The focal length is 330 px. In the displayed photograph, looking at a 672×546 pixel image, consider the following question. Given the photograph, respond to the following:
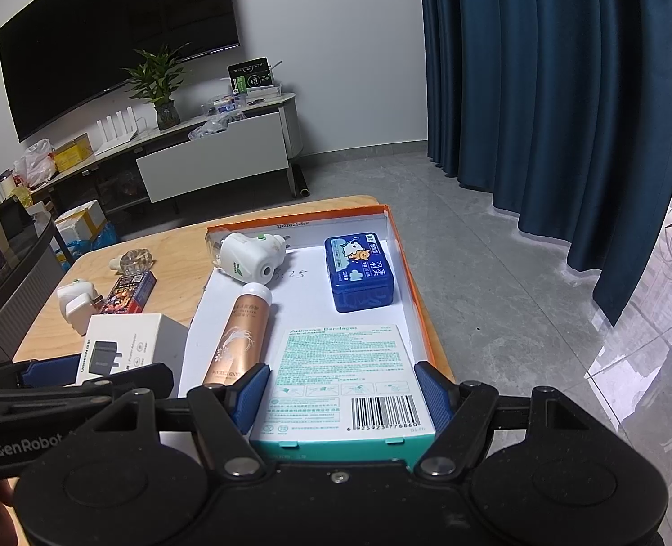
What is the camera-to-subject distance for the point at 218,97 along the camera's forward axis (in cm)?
137.3

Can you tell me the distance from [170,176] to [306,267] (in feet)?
3.551

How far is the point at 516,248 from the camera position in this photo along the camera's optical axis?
0.992 meters

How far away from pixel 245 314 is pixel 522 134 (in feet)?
3.653

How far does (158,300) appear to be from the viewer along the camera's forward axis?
37.9cm

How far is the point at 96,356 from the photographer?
0.159m

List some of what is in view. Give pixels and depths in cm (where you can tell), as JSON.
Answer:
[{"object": "white plug-in vaporiser", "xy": [253, 257], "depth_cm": 33.9}, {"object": "orange-rimmed white cardboard tray", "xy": [404, 312]}, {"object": "rose-gold tube", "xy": [241, 333], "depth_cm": 27.6}, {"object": "blue tin", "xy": [359, 273], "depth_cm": 31.2}]

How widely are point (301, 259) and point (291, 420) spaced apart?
302 mm

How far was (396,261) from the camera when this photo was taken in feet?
1.078

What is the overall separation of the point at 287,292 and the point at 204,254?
0.170 metres

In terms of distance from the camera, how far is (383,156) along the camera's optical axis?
5.731 ft

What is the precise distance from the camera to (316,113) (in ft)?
5.150

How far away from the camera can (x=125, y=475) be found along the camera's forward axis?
45 mm

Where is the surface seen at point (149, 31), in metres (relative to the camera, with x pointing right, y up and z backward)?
(-0.863, 1.134, -1.066)

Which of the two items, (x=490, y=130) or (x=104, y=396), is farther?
(x=490, y=130)

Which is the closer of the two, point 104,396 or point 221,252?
point 104,396

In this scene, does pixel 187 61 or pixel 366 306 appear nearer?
pixel 366 306

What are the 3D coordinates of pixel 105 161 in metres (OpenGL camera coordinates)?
(-1.035, 0.516, -1.194)
